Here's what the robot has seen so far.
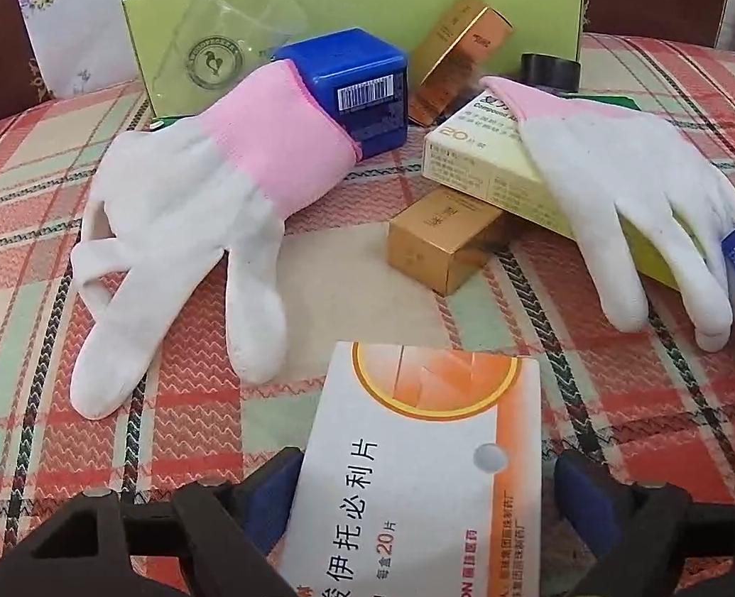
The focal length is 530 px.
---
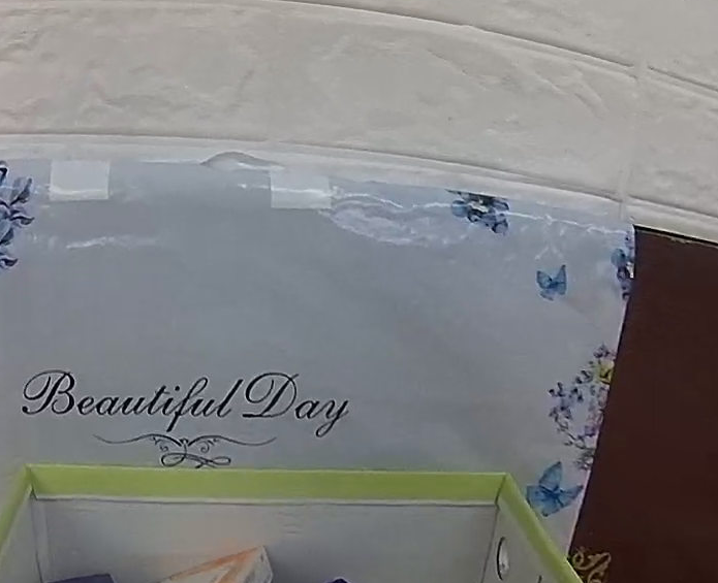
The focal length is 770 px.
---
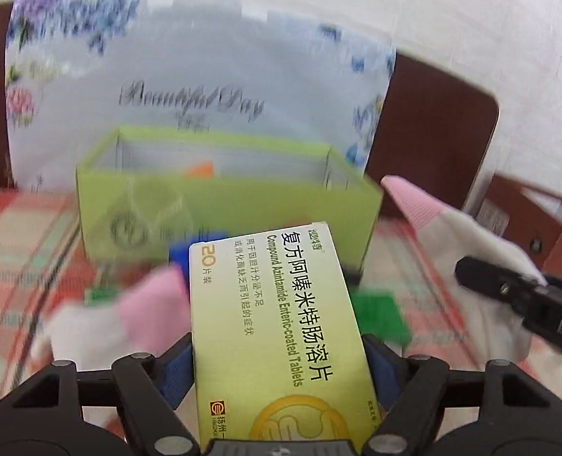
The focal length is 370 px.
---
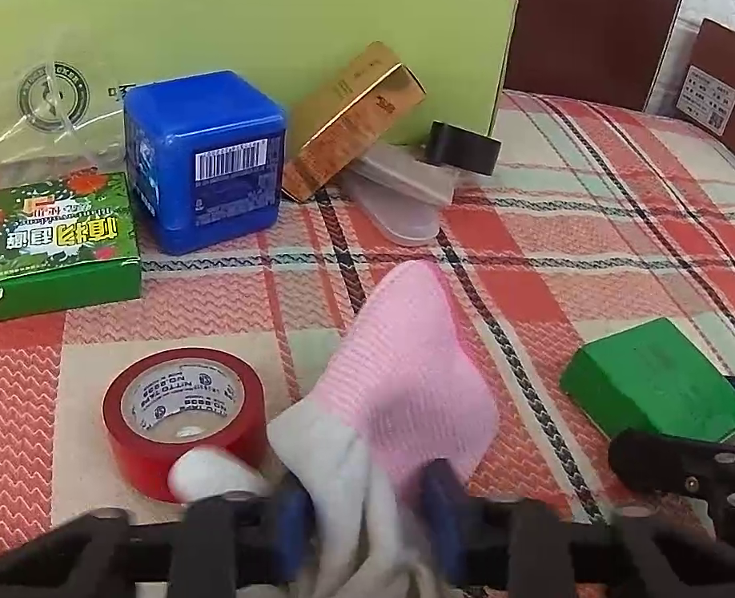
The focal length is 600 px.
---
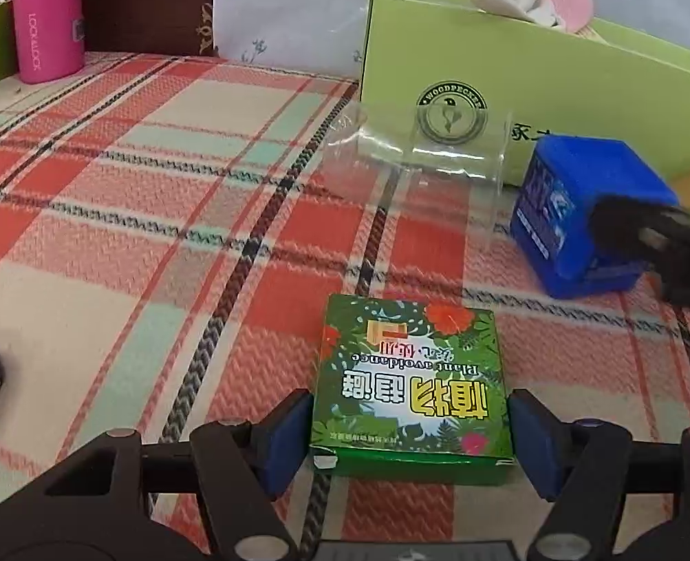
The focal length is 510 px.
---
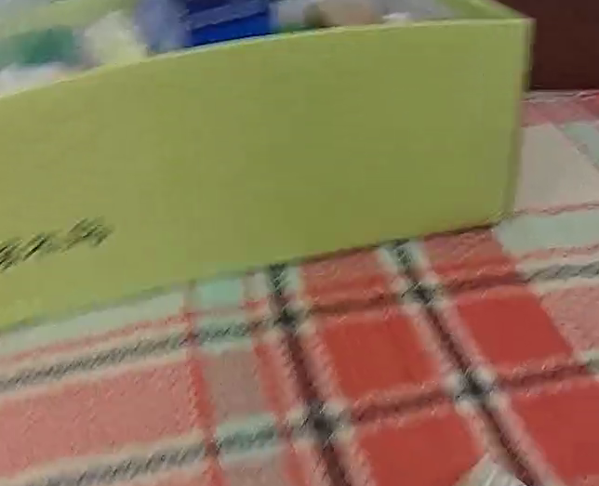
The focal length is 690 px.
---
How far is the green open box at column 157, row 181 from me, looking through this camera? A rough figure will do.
0.24 metres

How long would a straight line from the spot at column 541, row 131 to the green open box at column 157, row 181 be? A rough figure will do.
0.22 metres

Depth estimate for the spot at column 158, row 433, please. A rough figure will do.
0.20 metres

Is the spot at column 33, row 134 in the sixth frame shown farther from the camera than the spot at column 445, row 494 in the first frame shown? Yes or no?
yes

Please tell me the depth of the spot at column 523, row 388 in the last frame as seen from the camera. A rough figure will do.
0.21 metres

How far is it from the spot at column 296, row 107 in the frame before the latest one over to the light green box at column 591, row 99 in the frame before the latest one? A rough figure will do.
0.19 metres

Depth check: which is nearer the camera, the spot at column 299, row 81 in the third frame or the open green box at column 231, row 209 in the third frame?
the open green box at column 231, row 209 in the third frame

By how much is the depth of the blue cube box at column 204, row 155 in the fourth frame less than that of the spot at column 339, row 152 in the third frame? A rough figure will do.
0.26 metres

